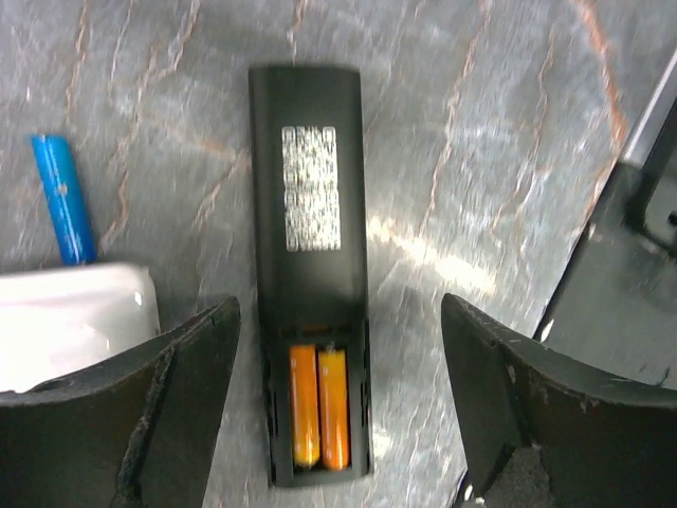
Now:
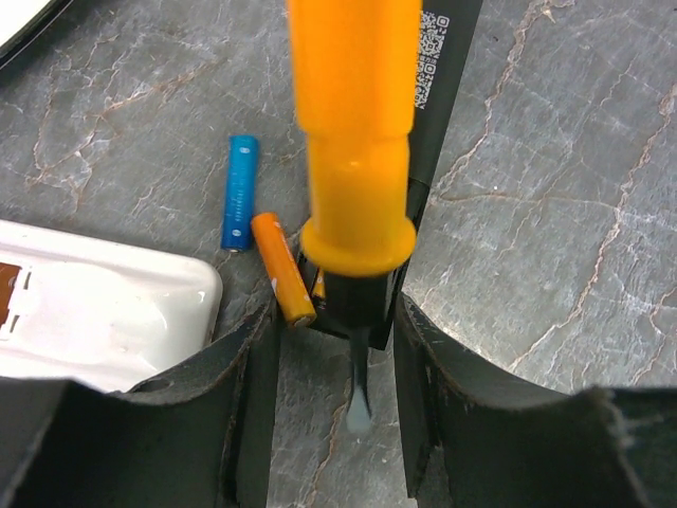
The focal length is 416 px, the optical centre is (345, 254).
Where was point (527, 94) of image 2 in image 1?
[333, 16]
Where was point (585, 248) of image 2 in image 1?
[418, 177]
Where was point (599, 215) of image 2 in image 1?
[428, 139]
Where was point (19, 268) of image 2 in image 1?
out of view
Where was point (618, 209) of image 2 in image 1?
[447, 126]
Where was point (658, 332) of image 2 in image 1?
[499, 244]
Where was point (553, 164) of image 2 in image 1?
[374, 94]
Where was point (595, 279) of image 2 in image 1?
[432, 207]
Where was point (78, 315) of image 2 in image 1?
out of view
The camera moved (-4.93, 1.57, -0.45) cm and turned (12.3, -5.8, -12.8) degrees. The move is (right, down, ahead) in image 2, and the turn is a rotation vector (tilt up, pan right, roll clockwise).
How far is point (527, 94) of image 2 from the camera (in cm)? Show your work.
Same point in image 1: (333, 16)
Lens distortion: small
Corrected for the turn = (333, 16) rotated by (-12.3, 5.8, 12.8) degrees = (413, 128)
Parallax in x = 413 - 527 = -114 px
Pixels from centre = 413 - 345 = 68 px
Depth = (focal length · move right - pixels from centre · move ahead) / parallax = (416 · (-4.93) - 68 · (-0.45)) / (-114) = (-2050.88 - (-30.6)) / (-114) = -2020.28 / (-114) = 17.7 cm
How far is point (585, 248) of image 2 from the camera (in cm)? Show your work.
Same point in image 1: (418, 177)
Lens distortion: small
Corrected for the turn = (418, 177) rotated by (-12.3, 5.8, 12.8) degrees = (467, 289)
Parallax in x = 467 - 585 = -118 px
Pixels from centre = 467 - 345 = 122 px
Depth = (focal length · move right - pixels from centre · move ahead) / parallax = (416 · (-4.93) - 122 · (-0.45)) / (-118) = (-2050.88 - (-54.9)) / (-118) = -1995.98 / (-118) = 16.9 cm
